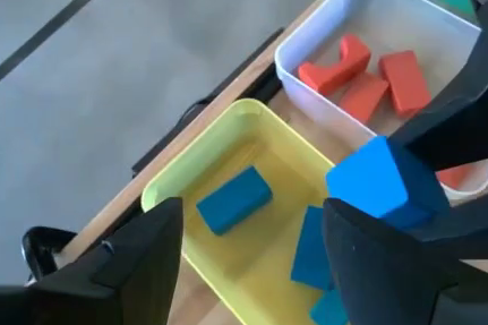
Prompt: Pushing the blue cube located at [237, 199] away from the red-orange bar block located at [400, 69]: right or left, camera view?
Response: left

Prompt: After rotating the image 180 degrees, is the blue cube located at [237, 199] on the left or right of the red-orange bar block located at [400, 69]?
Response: right

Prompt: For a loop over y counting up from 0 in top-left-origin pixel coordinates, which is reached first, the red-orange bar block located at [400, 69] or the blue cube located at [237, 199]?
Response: the red-orange bar block

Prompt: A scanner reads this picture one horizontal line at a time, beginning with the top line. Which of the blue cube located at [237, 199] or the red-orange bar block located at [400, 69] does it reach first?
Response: the red-orange bar block

